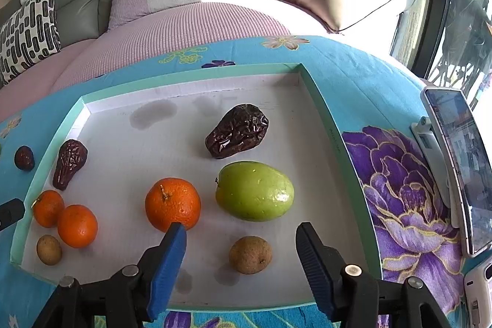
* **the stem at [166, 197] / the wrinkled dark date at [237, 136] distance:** 8 centimetres
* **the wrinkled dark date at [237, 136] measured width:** 4 centimetres
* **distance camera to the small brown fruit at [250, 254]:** 13 centimetres
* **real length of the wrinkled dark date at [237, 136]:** 5 centimetres
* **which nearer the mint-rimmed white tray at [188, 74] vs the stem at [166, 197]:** the stem
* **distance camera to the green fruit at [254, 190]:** 13 centimetres
